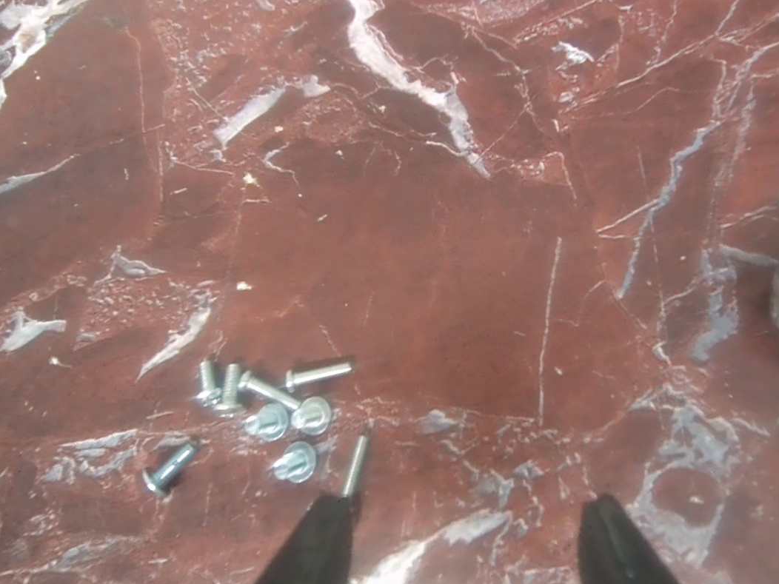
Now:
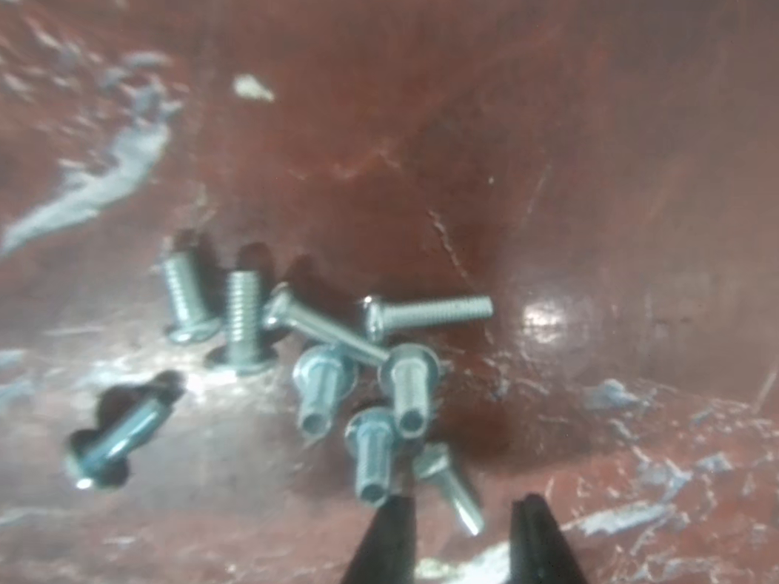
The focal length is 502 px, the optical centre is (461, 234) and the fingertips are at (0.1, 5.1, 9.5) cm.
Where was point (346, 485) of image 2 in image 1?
[285, 505]
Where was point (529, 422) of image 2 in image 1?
[390, 447]
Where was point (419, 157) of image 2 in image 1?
[312, 300]
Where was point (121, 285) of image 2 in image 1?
[183, 386]
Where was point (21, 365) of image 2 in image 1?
[134, 438]
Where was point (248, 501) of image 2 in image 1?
[230, 524]
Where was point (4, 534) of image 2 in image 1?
[101, 558]
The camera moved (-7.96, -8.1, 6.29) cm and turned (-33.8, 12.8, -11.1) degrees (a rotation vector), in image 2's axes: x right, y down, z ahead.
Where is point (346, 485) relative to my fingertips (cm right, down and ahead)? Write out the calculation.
In image 1: (285, 505)
Lens distortion: small
Corrected for the turn = (285, 505) rotated by (33.8, -12.8, 11.1) degrees = (150, 149)
Parallax in y = 149 − 485 = -336 px
Pixels from centre = 149 − 234 = -85 px
Depth = (focal length × move down − pixels from centre × move ahead) / parallax = (502 × (-8.1) − (-85) × 6.29) / (-336) = (-4066.2 − (-534.65)) / (-336) = -3531.55 / (-336) = 10.5 cm
Right of the camera ≈ -2.4 cm
Down from the camera ≈ 4.9 cm
Offset = (right, down, depth) − fingertips = (-2.4, 4.9, 10.5) − (0.1, 5.1, 9.5) = (-2.5, -0.2, 1.0) cm
If I closed now, would that point be between the fingertips? maybe
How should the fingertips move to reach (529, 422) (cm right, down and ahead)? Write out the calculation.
In image 1: (390, 447)
Lens distortion: small
Corrected for the turn = (390, 447) rotated by (33.8, -12.8, 11.1) degrees = (264, 113)
Parallax in y = 113 − 422 = -309 px
Pixels from centre = 113 − 234 = -121 px
Depth = (focal length × move down − pixels from centre × move ahead) / parallax = (502 × (-8.1) − (-121) × 6.29) / (-309) = (-4066.2 − (-761.09)) / (-309) = -3305.11 / (-309) = 10.7 cm
Right of the camera ≈ 1.5 cm
Down from the camera ≈ 3.7 cm
Offset = (right, down, depth) − fingertips = (1.5, 3.7, 10.7) − (0.1, 5.1, 9.5) = (1.4, -1.4, 1.2) cm
If I closed now, would that point be between the fingertips? no
